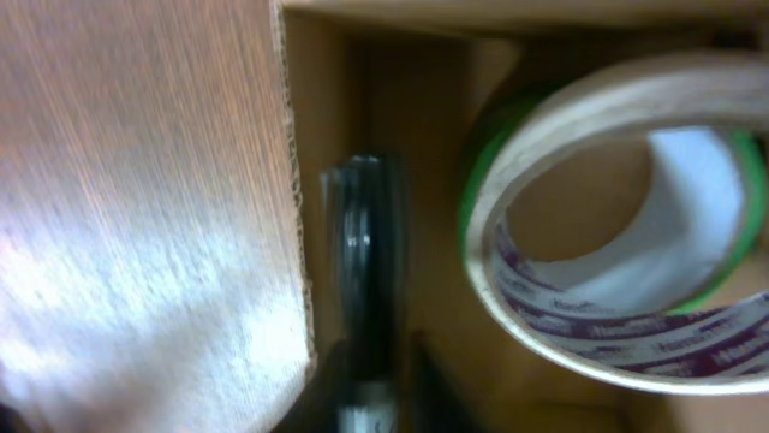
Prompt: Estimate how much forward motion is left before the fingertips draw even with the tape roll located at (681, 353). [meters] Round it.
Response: 0.01 meters

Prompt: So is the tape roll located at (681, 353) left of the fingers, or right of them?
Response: Right

